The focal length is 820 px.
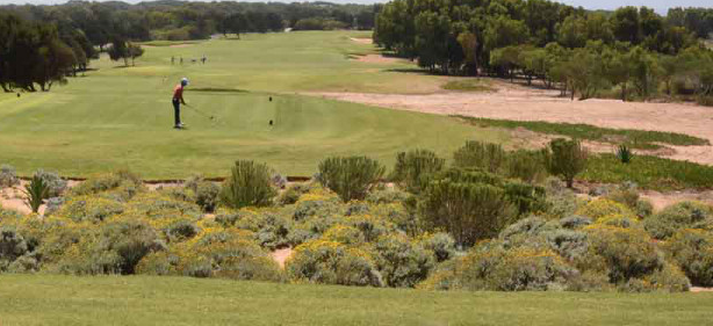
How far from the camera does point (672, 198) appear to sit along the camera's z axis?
22978 mm

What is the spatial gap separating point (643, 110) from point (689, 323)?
171 feet

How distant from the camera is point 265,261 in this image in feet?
35.7

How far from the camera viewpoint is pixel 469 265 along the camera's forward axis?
36.9 ft

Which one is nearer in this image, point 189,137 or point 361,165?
point 361,165

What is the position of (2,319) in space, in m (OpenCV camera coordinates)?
(-3.14, 1.41, 7.01)

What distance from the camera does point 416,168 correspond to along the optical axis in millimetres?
19941

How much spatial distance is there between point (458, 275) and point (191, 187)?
9.27 meters

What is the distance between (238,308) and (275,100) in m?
26.2

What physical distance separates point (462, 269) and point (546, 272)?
1.03m

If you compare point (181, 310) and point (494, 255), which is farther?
point (494, 255)

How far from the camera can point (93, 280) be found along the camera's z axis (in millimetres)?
9023

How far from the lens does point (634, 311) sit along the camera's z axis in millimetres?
8400

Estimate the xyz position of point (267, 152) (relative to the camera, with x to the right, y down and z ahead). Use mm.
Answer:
(-2609, -303, 23888)

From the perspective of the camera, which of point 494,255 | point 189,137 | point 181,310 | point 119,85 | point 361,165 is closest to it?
point 181,310

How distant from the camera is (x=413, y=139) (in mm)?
27612

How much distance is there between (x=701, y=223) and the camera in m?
15.7

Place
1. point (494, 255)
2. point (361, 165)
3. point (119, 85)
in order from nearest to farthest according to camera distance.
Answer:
point (494, 255)
point (361, 165)
point (119, 85)

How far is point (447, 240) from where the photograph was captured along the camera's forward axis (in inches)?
531

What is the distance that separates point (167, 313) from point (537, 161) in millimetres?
16844

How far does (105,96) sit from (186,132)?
7971 mm

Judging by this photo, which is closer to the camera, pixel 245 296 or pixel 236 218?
pixel 245 296

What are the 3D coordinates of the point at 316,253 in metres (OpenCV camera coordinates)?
(-0.56, 1.23, 11.27)
